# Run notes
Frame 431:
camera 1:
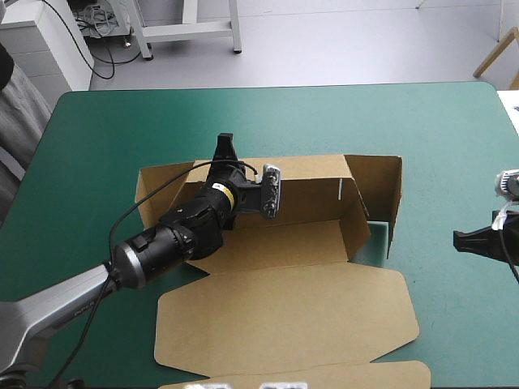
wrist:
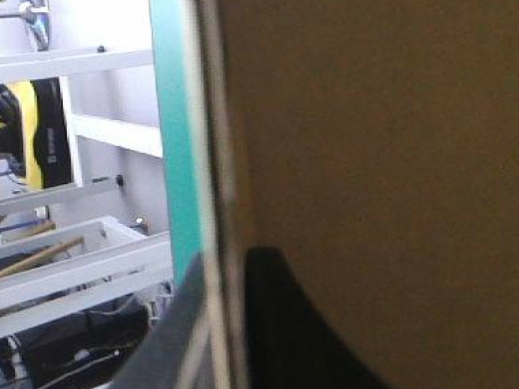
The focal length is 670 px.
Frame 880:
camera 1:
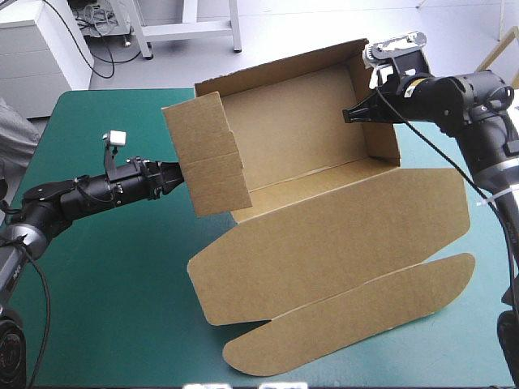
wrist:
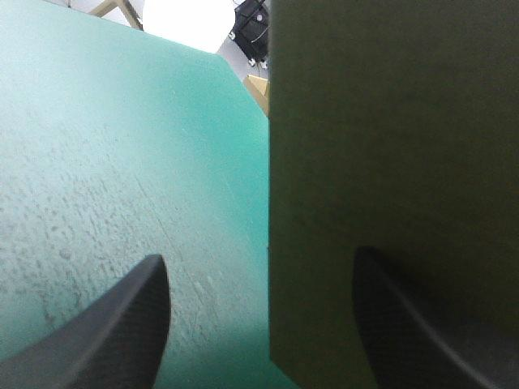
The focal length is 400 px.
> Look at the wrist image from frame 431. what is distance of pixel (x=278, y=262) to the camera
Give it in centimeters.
11.1 cm
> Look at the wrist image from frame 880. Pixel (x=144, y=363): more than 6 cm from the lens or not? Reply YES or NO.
YES
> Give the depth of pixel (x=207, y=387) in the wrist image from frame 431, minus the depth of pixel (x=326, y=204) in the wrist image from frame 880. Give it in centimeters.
-5.0 cm
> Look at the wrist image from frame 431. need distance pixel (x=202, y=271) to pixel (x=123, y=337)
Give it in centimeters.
227.3 cm
